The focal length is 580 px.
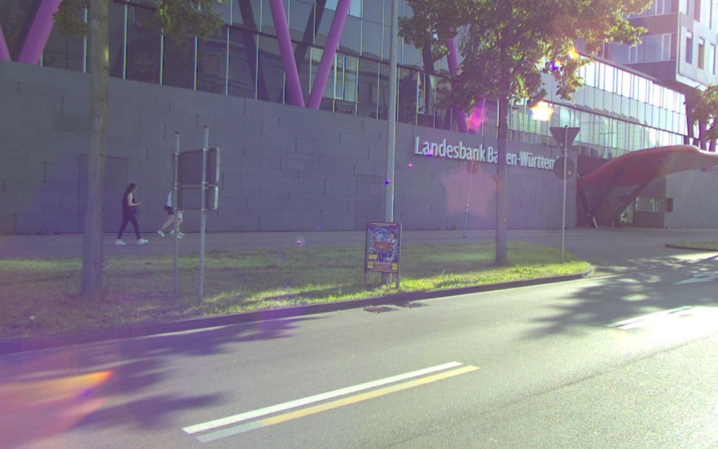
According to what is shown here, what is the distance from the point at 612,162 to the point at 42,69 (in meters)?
34.1

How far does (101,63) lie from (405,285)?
20.1 ft

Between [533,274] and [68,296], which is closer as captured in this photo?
[68,296]

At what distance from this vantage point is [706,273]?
14635mm

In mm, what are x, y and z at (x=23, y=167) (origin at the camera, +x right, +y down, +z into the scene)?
(-9934, -1602, 16791)

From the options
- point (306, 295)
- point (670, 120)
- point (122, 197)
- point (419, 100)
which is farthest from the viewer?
point (670, 120)

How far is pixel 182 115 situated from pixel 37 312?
13824mm

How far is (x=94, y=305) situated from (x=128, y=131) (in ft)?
40.8

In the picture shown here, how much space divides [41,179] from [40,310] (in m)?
11.5

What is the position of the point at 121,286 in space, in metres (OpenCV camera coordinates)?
(-3.56, 0.89, 8.58)

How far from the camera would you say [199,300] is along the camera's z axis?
818 centimetres

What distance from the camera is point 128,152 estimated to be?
1881cm

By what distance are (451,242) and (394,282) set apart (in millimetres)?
9812

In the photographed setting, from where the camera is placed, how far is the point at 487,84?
548 inches

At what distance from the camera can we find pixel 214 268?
1192cm

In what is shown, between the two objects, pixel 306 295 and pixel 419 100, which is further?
pixel 419 100

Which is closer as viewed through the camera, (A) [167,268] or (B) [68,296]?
(B) [68,296]

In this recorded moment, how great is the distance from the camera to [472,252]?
58.0 feet

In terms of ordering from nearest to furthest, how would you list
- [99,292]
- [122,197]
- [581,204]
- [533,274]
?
[99,292] < [533,274] < [122,197] < [581,204]

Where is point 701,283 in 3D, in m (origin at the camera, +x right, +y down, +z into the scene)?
(7.26, 1.20, 12.70)

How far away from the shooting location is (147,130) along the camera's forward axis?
19.2 m

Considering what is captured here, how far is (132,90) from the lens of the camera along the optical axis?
61.6 feet

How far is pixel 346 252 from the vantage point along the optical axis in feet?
52.1
